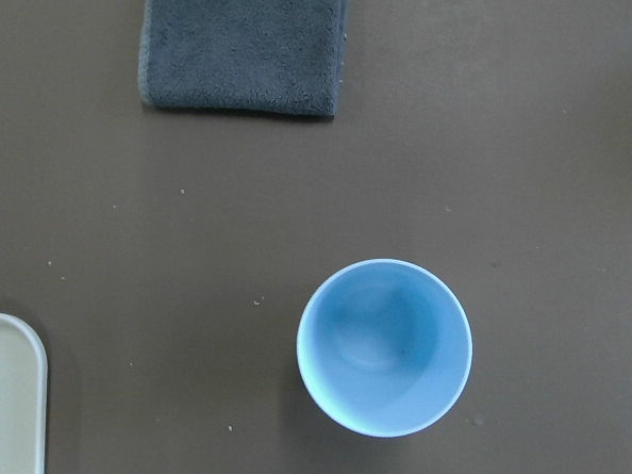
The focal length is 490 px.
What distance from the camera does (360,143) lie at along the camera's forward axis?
30.5cm

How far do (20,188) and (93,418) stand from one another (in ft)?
0.503

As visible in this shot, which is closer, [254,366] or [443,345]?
[443,345]

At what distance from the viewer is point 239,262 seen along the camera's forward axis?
1.004ft

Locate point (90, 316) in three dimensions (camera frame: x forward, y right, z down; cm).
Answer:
(31.1, -14.1, 5.0)

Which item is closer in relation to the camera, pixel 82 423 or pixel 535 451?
pixel 535 451

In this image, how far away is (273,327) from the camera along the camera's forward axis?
302mm

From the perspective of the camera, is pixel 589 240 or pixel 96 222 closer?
pixel 589 240

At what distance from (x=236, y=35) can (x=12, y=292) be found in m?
0.215

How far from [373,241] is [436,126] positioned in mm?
81

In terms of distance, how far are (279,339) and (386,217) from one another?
9.9 centimetres

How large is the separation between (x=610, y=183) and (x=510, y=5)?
12.5cm

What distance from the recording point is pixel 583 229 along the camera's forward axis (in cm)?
29.2

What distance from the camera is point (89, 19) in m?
0.323

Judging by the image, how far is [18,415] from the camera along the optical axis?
30.9cm

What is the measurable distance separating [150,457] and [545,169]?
0.298 m

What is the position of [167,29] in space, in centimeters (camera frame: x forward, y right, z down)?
(30.6, -9.2, -12.9)

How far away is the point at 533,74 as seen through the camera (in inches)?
11.80

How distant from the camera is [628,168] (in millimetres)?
292

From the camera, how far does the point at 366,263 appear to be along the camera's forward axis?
8.59 inches

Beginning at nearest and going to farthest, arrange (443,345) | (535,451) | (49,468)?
(443,345) → (535,451) → (49,468)

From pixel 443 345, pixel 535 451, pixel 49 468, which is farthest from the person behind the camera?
pixel 49 468

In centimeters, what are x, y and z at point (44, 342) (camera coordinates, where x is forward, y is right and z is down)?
(31.2, -17.1, 6.6)
